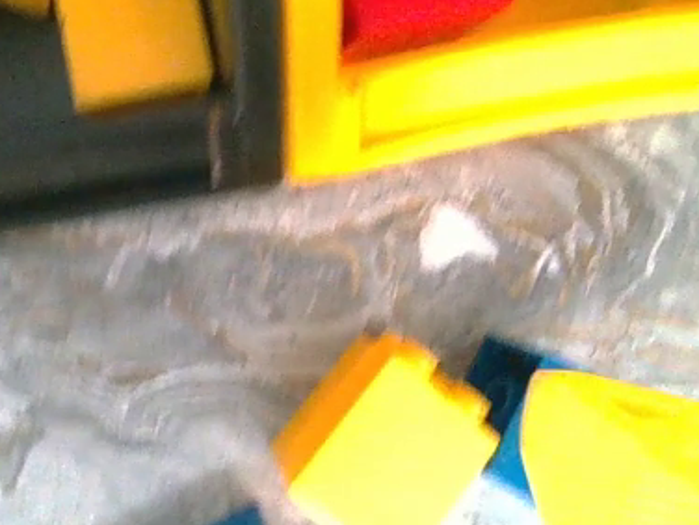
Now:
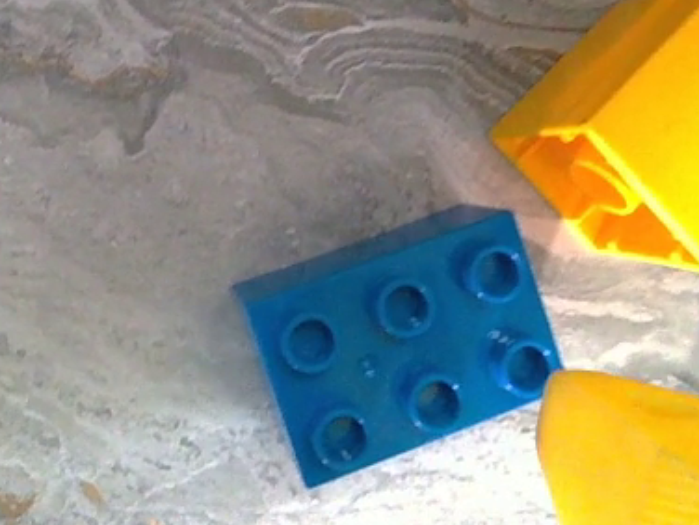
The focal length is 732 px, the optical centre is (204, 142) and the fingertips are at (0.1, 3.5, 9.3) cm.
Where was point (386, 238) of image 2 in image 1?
out of view
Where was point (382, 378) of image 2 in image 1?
out of view
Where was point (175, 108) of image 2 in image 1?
[37, 456]
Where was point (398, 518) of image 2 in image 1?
out of view
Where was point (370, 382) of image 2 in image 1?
out of view
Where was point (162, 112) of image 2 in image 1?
[28, 460]
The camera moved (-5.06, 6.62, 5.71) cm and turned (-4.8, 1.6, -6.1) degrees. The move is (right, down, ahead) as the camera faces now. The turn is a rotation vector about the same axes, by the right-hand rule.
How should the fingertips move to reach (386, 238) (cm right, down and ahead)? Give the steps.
Same point in image 1: out of view, so can't triangulate
Depth by eye ≈ 13.4 cm
Right of the camera = (x - centre x) · depth / focal length = (386 - 204) · 13.4 / 732 = 3.3 cm
Down from the camera = (y - centre y) · depth / focal length = (238 - 142) · 13.4 / 732 = 1.8 cm
From the fingertips = (right, down, depth) - fingertips = (3.3, 1.8, 13.4) - (0.1, 3.5, 9.3) = (3.2, -1.7, 4.1) cm
Between the fingers? no
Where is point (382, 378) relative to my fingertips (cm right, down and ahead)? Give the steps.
Same point in image 1: out of view, so can't triangulate
Depth by eye ≈ 11.7 cm
Right of the camera = (x - centre x) · depth / focal length = (382 - 204) · 11.7 / 732 = 2.8 cm
Down from the camera = (y - centre y) · depth / focal length = (378 - 142) · 11.7 / 732 = 3.8 cm
From the fingertips = (right, down, depth) - fingertips = (2.8, 3.8, 11.7) - (0.1, 3.5, 9.3) = (2.7, 0.3, 2.4) cm
Between the fingers? no
